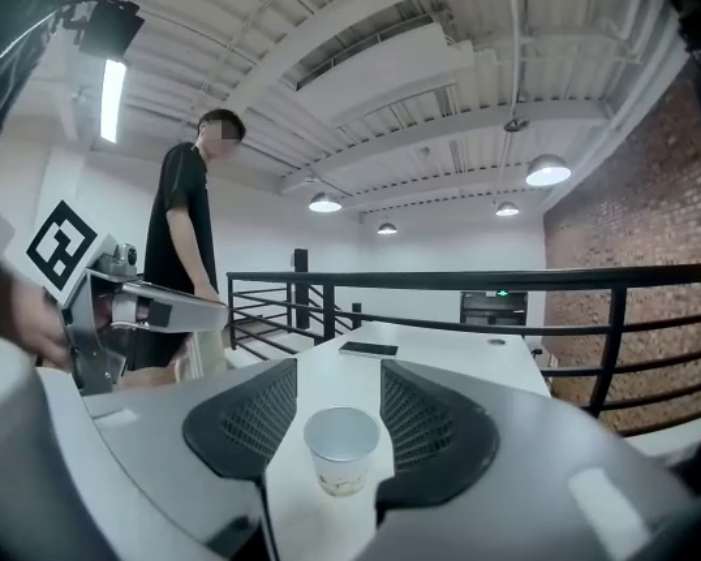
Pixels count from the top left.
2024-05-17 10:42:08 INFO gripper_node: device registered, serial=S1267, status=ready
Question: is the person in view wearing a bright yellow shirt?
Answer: No, it's black.

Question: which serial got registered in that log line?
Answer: S1267

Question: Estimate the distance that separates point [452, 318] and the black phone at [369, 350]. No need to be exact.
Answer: about 19 ft

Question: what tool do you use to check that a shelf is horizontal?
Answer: A spirit level

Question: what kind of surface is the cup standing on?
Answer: It's standing on a plain white tabletop.

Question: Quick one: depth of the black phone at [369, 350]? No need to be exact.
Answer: about 2 ft

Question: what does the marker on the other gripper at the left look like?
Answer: It's a black and white square pattern, like a fiducial tag.

